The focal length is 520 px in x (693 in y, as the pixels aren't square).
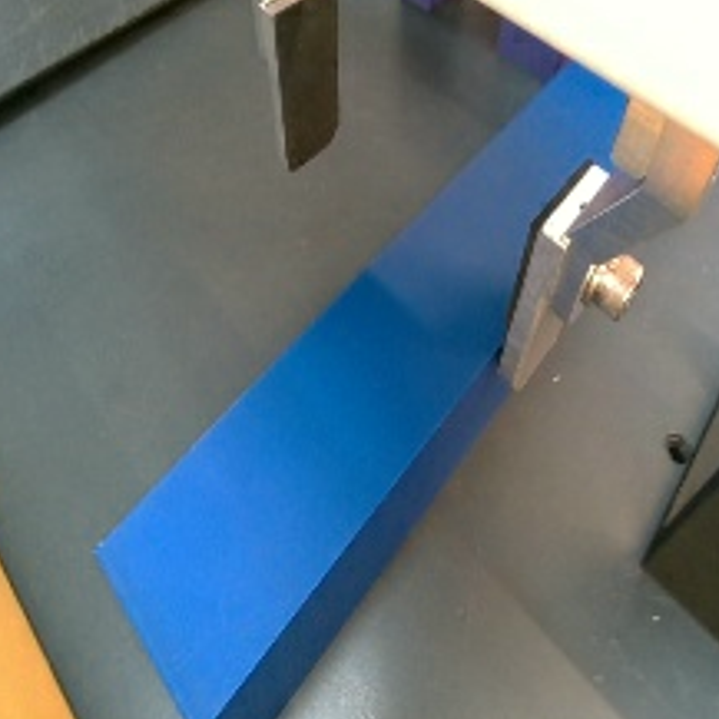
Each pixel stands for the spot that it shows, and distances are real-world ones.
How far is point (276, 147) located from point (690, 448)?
0.172 metres

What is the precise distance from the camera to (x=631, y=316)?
0.173 metres

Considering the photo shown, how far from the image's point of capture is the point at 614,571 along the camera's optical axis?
13.7 centimetres

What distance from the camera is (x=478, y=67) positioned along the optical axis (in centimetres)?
23.8

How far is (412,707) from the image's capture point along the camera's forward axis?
0.413 feet

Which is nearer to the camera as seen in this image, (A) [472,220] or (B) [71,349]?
(A) [472,220]

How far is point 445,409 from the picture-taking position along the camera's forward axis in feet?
0.391

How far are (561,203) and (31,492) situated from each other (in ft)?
0.515

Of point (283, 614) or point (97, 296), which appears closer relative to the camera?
point (283, 614)

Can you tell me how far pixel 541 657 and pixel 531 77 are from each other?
0.188 m

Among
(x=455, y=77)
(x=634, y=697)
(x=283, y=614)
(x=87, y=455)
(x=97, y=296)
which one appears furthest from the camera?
(x=455, y=77)

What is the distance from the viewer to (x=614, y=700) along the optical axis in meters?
0.124

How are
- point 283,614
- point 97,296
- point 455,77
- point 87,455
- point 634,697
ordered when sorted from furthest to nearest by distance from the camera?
point 455,77 → point 97,296 → point 87,455 → point 634,697 → point 283,614

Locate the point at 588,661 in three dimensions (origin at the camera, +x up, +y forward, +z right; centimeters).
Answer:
(-5.6, 12.8, 5.7)

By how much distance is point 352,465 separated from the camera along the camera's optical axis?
0.116 metres

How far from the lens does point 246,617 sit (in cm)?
10.0

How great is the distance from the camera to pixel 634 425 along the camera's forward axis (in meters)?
0.155

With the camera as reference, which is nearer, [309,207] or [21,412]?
[21,412]

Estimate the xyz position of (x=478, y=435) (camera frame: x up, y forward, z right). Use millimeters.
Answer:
(-17, 153, 35)

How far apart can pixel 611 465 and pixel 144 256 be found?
0.168 m

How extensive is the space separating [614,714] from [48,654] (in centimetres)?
14.1

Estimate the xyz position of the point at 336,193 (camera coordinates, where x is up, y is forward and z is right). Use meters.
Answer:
(0.049, 0.204, -0.009)

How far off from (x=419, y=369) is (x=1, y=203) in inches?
7.30
